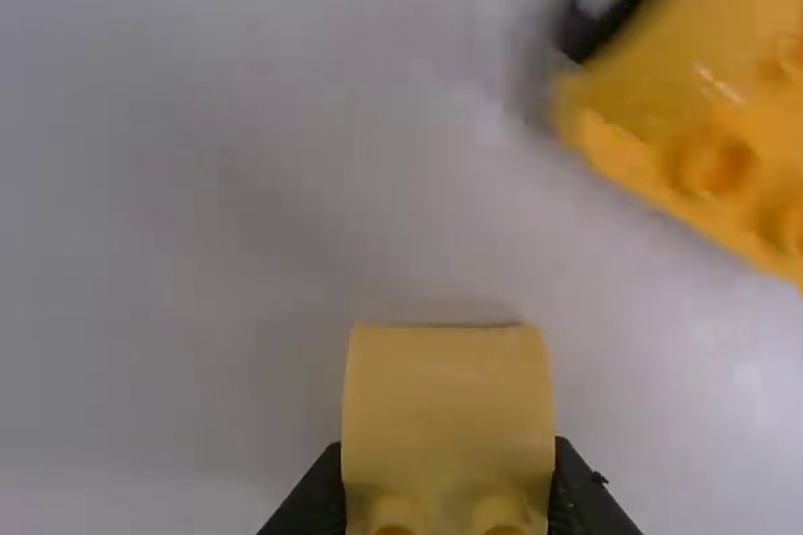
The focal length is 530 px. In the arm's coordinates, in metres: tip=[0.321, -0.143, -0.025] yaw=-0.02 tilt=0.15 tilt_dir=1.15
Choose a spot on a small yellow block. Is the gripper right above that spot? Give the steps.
Small yellow block: at (446, 411)
Where the gripper would land: (446, 472)
Offset right in the picture ≈ -0.001 m
Offset up in the picture ≈ 0.022 m
Picture right, in the arm's axes = (cos(yaw), sin(yaw)) = (cos(-0.02), sin(-0.02)) = (1.000, -0.020)
Picture up, in the arm's axes = (-sin(yaw), cos(yaw)) = (0.020, 1.000)
Move = offset right · picture right + offset up · picture up = -0.001 · (1.000, -0.020) + 0.022 · (0.020, 1.000) = (-0.001, 0.022) m
Target = tip + move = (0.321, -0.143) + (-0.001, 0.022) = (0.320, -0.121) m
Distance to move = √((-0.001)² + 0.022²) = 0.022 m
Lined up (within 0.02 m)? 0.022 ≥ 0.02, so no
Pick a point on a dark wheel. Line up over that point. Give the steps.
Dark wheel: at (614, 0)
Where the gripper would land: (446, 472)
Offset right in the picture ≈ 0.020 m
Offset up in the picture ≈ 0.074 m
Picture right, in the arm's axes = (cos(yaw), sin(yaw)) = (cos(-0.02), sin(-0.02)) = (1.000, -0.020)
Picture up, in the arm's axes = (-sin(yaw), cos(yaw)) = (0.020, 1.000)
Move = offset right · picture right + offset up · picture up = 0.020 · (1.000, -0.020) + 0.074 · (0.020, 1.000) = (0.021, 0.074) m
Target = tip + move = (0.321, -0.143) + (0.021, 0.074) = (0.342, -0.069) m
Distance to move = √(0.021² + 0.074²) = 0.077 m
Already lined up (within 0.02 m)? 0.077 ≥ 0.02, so no
